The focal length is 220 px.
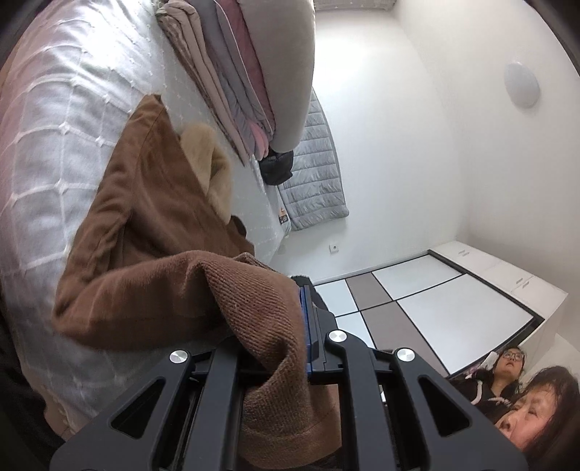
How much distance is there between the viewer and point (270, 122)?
88.4cm

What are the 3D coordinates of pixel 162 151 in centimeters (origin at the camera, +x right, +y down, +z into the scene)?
(-20.4, -14.6, 31.1)

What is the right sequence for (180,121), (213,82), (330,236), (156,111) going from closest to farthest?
(156,111)
(180,121)
(213,82)
(330,236)

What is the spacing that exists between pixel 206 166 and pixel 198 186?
0.258ft

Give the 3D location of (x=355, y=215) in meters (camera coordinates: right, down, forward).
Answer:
(0.713, -0.257, 2.264)

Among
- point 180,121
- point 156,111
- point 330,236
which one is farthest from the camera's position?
point 330,236

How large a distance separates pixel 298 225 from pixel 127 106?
1.929 metres

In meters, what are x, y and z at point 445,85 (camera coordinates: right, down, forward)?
(2.006, -1.955, 1.792)

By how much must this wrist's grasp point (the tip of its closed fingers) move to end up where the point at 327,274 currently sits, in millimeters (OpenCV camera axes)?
(442, 338, 2298)

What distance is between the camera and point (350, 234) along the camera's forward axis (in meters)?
2.314

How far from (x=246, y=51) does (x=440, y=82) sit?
2.787 metres

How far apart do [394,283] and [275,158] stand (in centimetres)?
152.4

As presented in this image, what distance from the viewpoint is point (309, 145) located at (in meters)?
2.079

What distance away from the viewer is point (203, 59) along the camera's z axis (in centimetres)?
49.6

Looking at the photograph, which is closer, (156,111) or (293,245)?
(156,111)

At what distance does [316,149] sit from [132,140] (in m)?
2.065

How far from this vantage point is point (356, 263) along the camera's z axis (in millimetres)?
2382

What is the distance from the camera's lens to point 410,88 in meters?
1.897

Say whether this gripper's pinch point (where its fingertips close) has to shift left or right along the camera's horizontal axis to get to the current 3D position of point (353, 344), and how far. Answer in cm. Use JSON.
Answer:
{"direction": "right", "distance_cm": 2.5}

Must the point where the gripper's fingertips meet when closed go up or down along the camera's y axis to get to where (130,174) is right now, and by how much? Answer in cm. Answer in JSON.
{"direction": "up", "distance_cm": 11.6}

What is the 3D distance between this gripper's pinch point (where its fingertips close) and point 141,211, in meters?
0.215

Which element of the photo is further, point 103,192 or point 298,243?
point 298,243

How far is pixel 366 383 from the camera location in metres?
0.055

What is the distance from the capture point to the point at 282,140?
39.97 inches

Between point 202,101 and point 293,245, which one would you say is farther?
point 293,245

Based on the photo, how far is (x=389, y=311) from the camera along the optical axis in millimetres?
1533

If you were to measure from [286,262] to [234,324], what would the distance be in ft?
7.751
